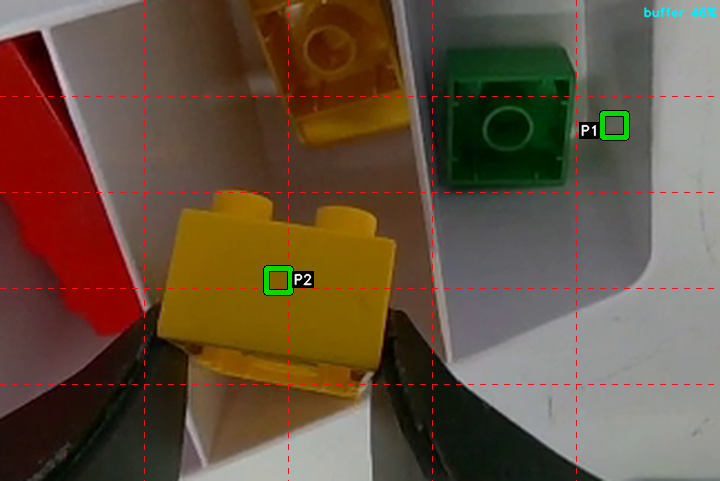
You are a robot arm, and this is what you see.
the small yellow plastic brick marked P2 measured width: 3.3 centimetres.
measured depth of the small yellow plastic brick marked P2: 13.0 centimetres.
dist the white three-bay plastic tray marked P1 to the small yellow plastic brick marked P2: 11.6 centimetres.
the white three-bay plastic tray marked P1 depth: 20.9 centimetres.
